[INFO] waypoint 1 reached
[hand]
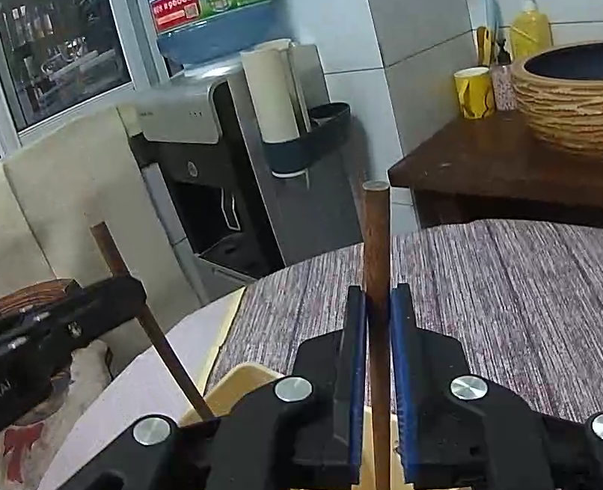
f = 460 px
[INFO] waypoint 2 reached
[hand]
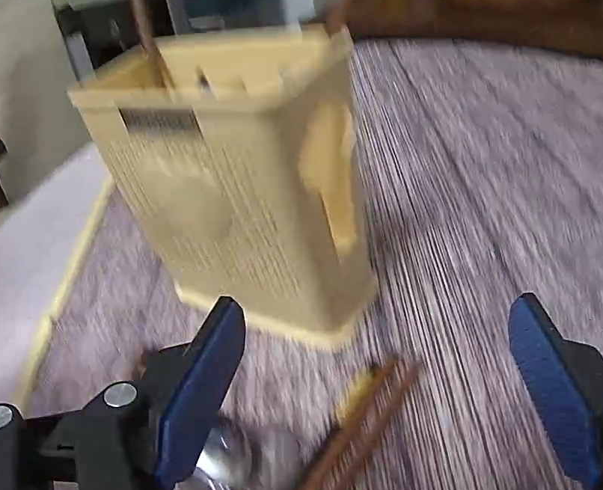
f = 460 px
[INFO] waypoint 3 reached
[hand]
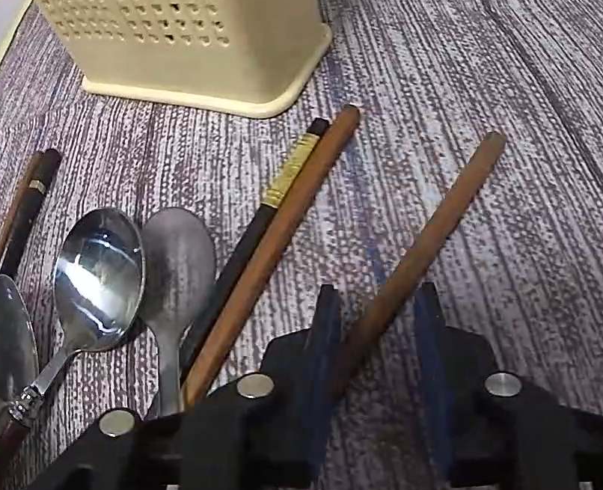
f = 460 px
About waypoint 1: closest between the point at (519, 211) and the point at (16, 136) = the point at (519, 211)
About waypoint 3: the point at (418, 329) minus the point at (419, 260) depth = -0.8 inches
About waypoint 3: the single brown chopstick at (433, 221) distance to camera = 5.4 inches
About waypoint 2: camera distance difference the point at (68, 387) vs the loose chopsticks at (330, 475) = 2.9 inches
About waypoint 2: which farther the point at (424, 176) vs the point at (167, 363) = the point at (424, 176)
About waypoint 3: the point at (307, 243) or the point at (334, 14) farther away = the point at (334, 14)
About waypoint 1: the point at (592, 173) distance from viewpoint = 23.5 inches
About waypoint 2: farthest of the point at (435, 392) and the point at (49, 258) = the point at (49, 258)
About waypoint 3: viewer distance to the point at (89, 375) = 5.6 inches
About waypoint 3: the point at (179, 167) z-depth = 6.9 inches
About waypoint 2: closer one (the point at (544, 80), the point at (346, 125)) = the point at (346, 125)
